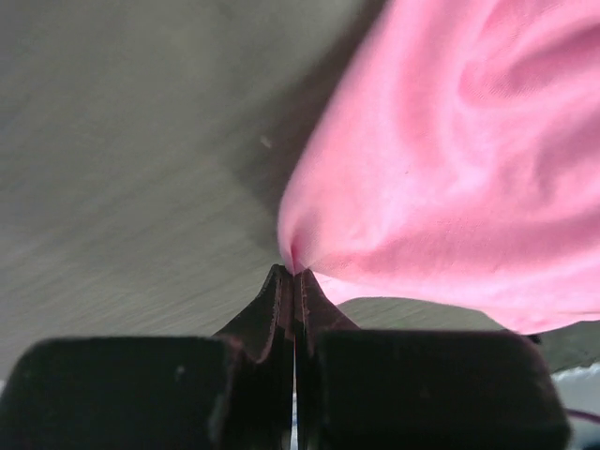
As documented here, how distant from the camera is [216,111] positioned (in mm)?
120

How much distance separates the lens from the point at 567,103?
12.1 centimetres

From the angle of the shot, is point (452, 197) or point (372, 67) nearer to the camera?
point (372, 67)

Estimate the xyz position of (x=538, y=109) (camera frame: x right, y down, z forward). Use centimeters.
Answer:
(8.0, -4.0, 12.2)

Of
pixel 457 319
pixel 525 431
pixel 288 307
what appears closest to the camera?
pixel 525 431

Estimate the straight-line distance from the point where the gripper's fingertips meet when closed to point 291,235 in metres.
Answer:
0.015

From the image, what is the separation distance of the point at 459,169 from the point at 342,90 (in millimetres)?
56

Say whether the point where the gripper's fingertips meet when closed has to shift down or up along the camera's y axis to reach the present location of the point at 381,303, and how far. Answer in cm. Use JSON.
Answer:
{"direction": "down", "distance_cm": 2.6}

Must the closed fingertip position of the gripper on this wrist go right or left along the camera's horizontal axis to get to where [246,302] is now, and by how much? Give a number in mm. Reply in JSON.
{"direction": "left", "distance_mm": 27}

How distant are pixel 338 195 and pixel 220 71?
0.200ft

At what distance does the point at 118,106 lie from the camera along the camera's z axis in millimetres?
116

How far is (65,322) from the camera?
0.208 metres

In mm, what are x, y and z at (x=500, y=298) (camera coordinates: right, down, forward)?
(101, 36, 185)

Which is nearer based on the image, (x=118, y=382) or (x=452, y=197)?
(x=118, y=382)

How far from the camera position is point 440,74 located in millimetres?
113

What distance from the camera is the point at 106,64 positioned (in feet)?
0.349

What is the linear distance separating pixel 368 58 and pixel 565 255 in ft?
0.419

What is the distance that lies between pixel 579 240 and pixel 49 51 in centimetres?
20.8

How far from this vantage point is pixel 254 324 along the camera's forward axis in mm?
84

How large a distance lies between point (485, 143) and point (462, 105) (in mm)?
20

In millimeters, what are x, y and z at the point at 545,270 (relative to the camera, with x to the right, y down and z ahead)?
(112, 20, 167)

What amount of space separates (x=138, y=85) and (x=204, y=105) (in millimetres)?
20

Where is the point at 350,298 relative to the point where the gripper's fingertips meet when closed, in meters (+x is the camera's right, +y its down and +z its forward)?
(0.029, 0.018, 0.039)

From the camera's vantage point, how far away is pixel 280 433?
0.252ft

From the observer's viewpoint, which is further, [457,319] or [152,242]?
[457,319]

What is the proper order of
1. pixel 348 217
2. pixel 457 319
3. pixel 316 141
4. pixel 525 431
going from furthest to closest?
1. pixel 457 319
2. pixel 348 217
3. pixel 316 141
4. pixel 525 431

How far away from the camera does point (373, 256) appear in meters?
0.164
